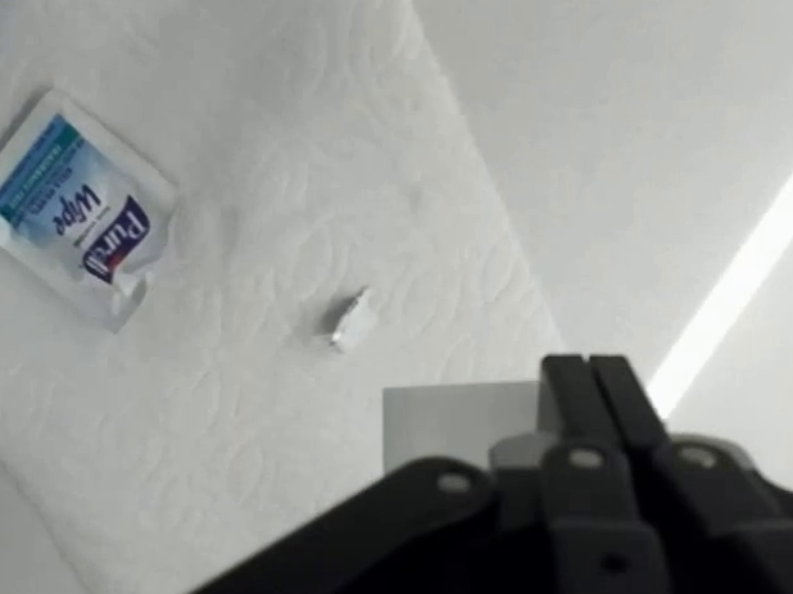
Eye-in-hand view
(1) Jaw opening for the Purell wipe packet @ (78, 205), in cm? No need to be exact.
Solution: Close to 6 centimeters.
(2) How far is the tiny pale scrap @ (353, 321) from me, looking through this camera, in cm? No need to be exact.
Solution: It's 30 centimeters away.
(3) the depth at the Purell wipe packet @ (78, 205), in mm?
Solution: It's about 280 millimeters away.
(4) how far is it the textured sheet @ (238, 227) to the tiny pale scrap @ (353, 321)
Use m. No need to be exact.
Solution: Close to 0.05 meters.
